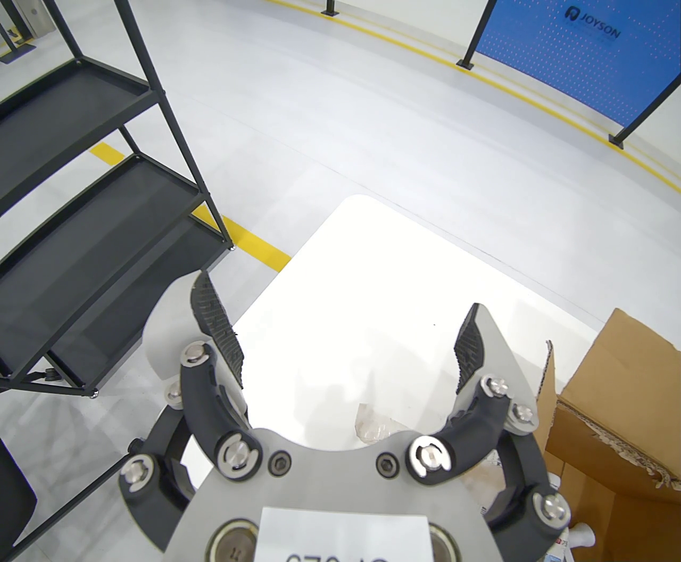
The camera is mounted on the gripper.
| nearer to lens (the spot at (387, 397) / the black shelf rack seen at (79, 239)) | the spot at (387, 397) |
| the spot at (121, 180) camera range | 87.8 centimeters |
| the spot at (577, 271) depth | 128.8 centimeters |
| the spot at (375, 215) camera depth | 54.3 centimeters |
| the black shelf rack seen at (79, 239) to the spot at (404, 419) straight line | 106.1 centimeters |
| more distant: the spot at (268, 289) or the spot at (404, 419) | the spot at (268, 289) |
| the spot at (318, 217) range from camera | 127.0 centimeters |
